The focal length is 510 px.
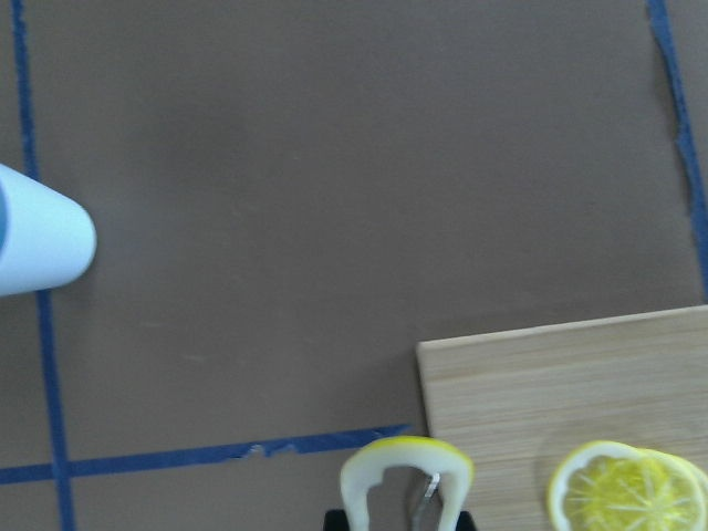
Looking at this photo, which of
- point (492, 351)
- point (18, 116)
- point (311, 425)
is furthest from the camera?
point (18, 116)

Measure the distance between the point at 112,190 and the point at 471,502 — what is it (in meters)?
0.28

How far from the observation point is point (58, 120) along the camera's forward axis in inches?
13.01

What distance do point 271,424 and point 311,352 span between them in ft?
0.16

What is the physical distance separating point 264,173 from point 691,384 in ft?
0.87

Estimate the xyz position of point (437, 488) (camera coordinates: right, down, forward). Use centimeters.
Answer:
(4.5, 12.3, 28.0)

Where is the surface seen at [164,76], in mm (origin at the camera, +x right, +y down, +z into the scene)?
(-121, -119, 324)

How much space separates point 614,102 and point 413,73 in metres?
0.12

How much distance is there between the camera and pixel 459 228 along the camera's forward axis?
299 mm

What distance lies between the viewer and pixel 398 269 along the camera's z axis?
0.30 metres

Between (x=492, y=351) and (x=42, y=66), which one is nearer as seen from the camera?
(x=492, y=351)

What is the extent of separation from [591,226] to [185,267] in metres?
0.24

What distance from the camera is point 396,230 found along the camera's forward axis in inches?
11.90

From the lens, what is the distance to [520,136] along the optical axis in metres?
0.30

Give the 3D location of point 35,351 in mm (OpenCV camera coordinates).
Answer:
(-201, 55, 321)

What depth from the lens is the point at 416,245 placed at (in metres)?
0.30

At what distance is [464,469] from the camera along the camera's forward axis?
0.17 m

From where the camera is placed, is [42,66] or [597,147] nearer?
[597,147]

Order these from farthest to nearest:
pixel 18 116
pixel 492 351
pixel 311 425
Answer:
1. pixel 18 116
2. pixel 311 425
3. pixel 492 351

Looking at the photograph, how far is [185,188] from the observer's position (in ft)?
1.04

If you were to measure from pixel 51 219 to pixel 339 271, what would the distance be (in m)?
0.16

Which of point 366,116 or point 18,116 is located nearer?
point 366,116

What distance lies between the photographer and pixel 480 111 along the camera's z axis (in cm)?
30.0
